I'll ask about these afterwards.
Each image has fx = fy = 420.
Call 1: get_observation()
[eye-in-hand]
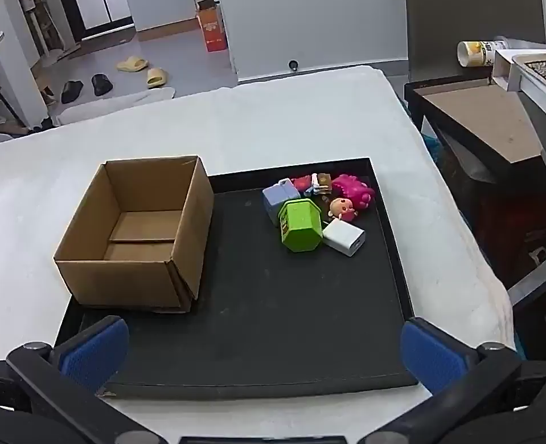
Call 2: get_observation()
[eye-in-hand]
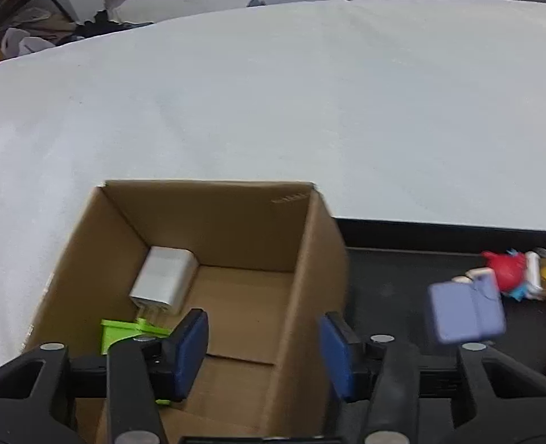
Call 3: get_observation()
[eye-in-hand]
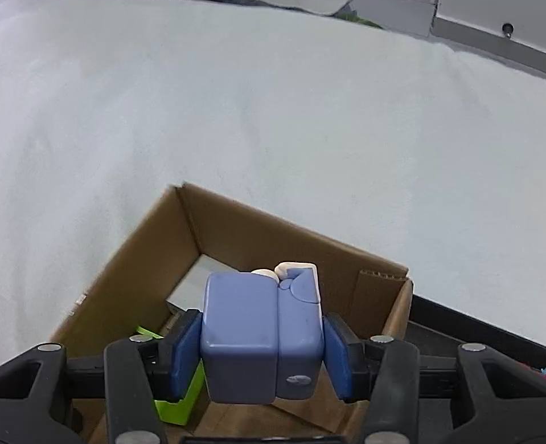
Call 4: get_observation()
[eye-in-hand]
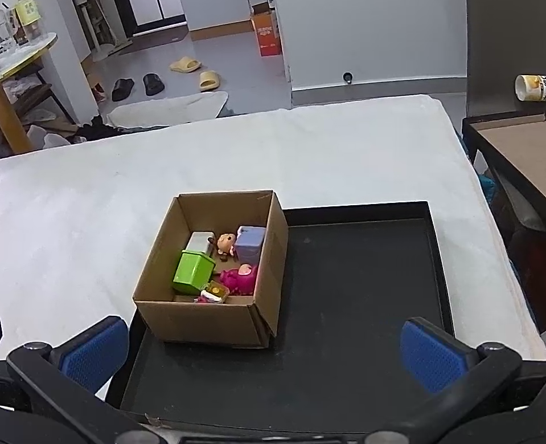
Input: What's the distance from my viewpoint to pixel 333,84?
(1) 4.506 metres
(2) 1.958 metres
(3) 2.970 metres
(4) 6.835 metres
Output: 2
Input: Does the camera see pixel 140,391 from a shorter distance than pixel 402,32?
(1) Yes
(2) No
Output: 1
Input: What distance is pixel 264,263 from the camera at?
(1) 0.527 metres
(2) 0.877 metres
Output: 1
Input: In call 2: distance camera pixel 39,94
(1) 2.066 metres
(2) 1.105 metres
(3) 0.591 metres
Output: 3
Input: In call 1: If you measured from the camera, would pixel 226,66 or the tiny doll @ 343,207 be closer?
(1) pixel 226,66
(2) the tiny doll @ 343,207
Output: 2
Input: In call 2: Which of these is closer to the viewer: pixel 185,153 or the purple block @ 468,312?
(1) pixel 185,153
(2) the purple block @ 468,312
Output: 2
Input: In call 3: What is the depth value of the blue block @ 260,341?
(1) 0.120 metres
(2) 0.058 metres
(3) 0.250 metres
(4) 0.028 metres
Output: 1
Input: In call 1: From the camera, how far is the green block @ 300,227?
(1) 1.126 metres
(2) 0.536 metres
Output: 2
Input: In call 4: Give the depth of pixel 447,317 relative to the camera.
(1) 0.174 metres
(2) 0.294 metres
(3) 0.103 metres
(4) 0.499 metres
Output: 4
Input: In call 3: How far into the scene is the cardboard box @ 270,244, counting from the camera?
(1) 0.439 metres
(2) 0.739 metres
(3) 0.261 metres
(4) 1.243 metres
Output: 3
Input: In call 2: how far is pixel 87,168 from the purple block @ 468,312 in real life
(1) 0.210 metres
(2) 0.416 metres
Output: 2
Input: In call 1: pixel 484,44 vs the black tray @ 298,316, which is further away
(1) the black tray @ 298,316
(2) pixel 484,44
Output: 2
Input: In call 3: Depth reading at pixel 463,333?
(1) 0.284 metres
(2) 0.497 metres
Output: 1
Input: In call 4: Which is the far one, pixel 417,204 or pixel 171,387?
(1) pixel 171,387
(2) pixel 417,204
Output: 2
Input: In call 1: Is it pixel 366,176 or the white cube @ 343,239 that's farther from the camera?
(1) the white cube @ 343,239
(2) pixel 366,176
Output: 2
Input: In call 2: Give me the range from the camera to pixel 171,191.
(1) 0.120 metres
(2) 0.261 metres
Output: 2
